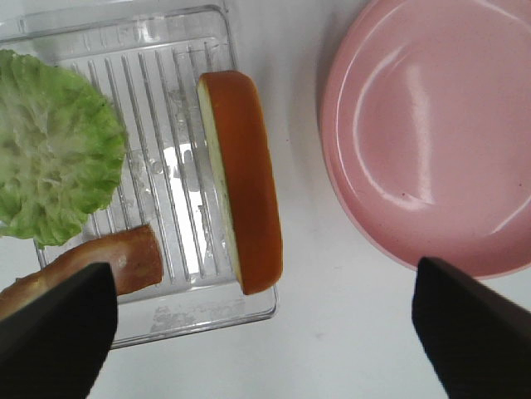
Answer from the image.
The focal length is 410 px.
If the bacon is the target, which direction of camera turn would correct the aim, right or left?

left

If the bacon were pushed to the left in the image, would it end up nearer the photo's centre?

no

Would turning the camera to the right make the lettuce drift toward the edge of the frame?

yes

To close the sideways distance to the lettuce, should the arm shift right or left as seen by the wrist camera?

left

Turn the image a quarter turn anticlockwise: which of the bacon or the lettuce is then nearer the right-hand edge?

the bacon

